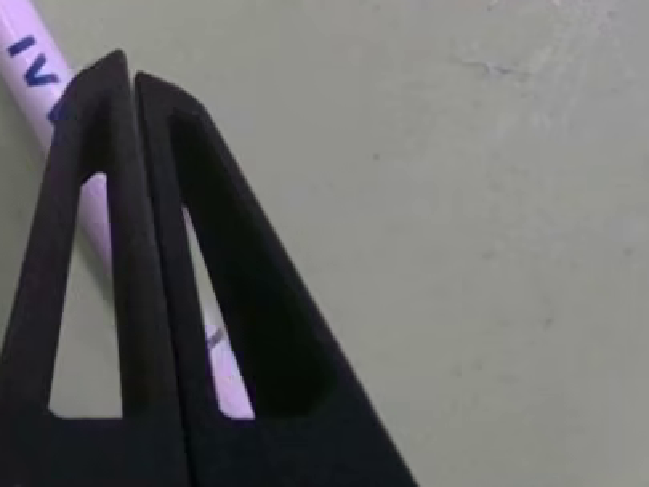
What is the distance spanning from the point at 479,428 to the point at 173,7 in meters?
0.08

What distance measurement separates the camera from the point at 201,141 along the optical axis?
5.21 inches

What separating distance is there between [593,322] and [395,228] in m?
0.03

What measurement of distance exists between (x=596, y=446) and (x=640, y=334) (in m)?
0.02

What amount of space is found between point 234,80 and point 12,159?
0.116ft

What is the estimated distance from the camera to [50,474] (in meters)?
0.09

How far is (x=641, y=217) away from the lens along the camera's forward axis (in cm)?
17.3

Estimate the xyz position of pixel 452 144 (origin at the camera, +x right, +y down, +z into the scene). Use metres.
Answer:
(0.018, -0.015, 0.165)

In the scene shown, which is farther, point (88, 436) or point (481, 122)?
point (481, 122)

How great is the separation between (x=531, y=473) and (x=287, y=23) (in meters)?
0.08

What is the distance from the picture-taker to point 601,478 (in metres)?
0.17

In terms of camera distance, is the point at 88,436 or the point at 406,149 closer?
the point at 88,436

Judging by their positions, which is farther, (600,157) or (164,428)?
(600,157)

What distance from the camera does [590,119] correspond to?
170 millimetres

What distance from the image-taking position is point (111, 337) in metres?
0.16

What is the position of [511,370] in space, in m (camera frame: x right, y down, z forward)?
(0.027, 0.019, 0.170)

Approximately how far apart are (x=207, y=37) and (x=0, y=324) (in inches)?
2.09

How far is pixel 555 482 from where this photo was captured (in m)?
0.17

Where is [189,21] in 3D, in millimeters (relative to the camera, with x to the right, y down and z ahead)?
(-20, -33, 153)

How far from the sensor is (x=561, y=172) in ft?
0.56

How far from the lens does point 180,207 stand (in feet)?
0.40
